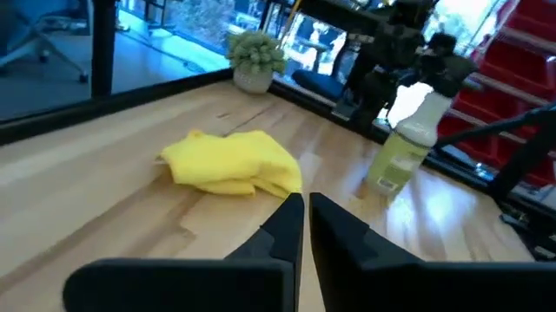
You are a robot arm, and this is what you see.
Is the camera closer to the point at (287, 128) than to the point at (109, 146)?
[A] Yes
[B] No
[B]
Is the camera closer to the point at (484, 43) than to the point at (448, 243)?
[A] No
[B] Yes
[A]
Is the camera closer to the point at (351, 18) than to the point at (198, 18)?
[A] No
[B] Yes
[B]
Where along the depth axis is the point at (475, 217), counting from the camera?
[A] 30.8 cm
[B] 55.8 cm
[B]
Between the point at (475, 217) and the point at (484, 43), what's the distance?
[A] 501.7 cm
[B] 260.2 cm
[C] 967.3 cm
[B]
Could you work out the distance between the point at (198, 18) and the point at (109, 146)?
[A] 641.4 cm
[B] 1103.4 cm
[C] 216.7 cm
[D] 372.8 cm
[D]
